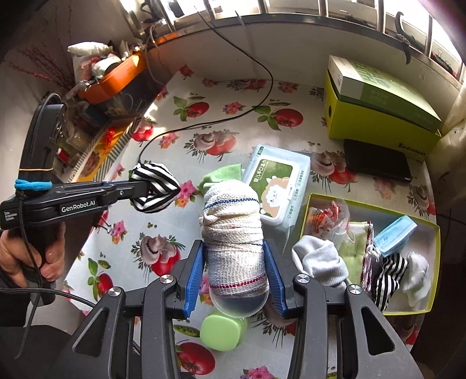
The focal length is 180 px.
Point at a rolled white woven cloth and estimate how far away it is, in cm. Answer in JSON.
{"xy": [233, 227], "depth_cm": 10.6}
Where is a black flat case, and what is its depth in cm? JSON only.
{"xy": [376, 160], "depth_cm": 26.0}
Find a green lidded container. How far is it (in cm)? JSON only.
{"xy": [221, 332], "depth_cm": 16.5}
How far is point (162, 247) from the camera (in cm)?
29.6
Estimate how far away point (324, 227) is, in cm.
22.4
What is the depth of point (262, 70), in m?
0.40
